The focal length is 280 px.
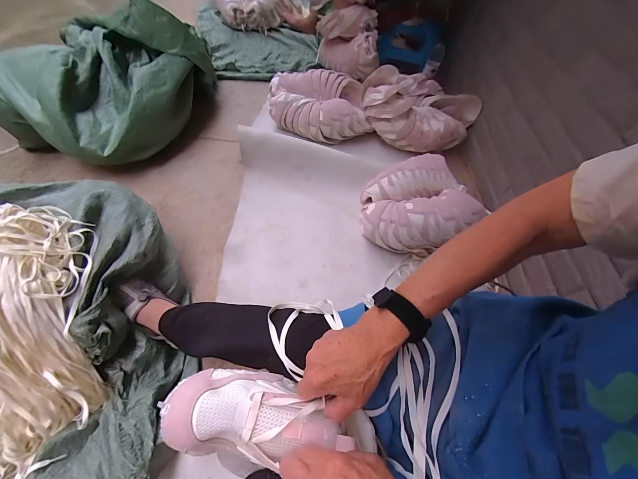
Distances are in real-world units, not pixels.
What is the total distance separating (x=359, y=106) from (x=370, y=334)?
112.0 cm

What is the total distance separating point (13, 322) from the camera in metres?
0.468

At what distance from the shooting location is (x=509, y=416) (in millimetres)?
280

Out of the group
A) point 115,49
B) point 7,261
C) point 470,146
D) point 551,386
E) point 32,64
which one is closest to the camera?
point 551,386

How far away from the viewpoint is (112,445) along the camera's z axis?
19.41 inches

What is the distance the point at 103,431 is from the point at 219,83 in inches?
54.18

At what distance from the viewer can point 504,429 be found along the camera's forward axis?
277mm

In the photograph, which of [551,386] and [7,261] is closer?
[551,386]

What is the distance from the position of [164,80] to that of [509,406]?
122.1cm

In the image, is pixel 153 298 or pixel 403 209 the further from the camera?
pixel 403 209

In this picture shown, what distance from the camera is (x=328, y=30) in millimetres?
1268

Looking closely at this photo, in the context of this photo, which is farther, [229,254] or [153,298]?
[229,254]

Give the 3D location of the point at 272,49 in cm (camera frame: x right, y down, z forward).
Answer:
(-26.9, -110.2, 163.5)

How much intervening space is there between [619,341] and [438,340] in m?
0.167

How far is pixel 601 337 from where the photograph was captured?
0.226 metres

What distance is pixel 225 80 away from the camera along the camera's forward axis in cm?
133.2

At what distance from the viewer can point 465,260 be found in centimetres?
27.6

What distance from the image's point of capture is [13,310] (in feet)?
1.530

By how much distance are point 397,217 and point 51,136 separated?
1.065 m

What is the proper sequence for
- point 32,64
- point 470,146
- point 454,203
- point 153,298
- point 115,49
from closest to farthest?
point 153,298 → point 454,203 → point 32,64 → point 115,49 → point 470,146

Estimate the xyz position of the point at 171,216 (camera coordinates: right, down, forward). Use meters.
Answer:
(-0.453, -0.071, 0.863)

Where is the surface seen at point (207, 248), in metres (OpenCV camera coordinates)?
(-0.330, 0.028, 0.829)

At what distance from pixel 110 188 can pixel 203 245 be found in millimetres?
265
